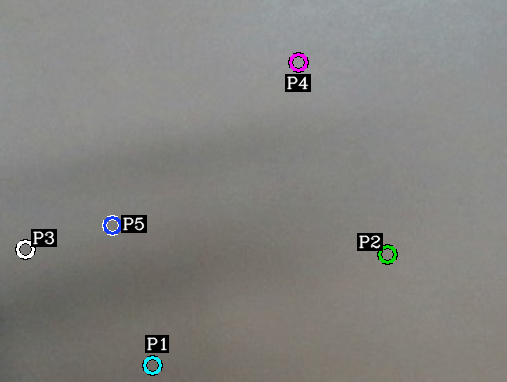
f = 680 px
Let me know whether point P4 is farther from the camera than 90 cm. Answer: no
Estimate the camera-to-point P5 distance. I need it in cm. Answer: 60.4 cm
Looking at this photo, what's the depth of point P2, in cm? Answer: 59.2 cm
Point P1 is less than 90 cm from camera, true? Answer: yes
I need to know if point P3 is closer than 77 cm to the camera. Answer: yes
